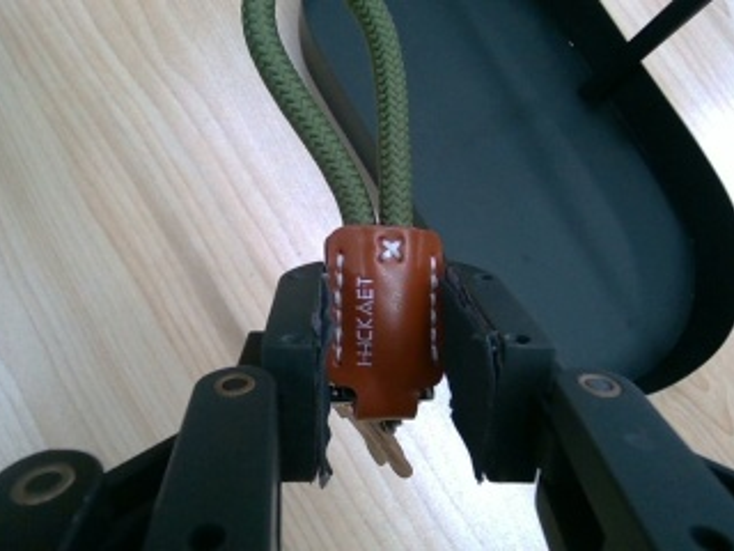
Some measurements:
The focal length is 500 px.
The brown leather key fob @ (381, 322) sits 3.9 inches from the camera.
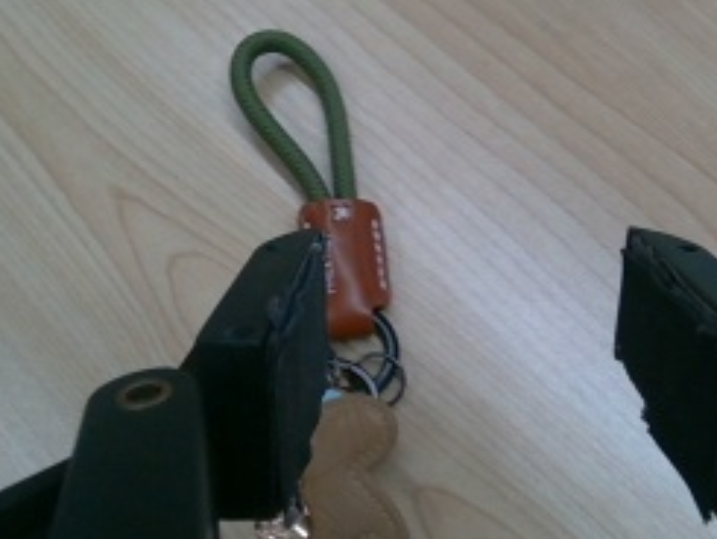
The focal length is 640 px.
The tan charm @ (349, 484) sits 6.5 inches from the camera.
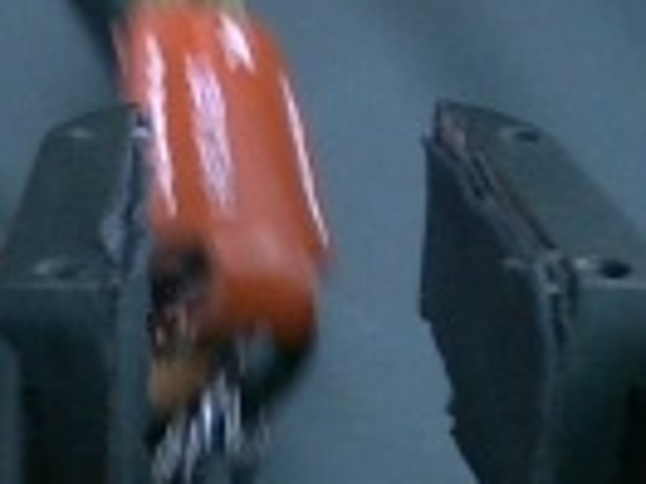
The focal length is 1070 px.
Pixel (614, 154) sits 6.8 inches from the camera.
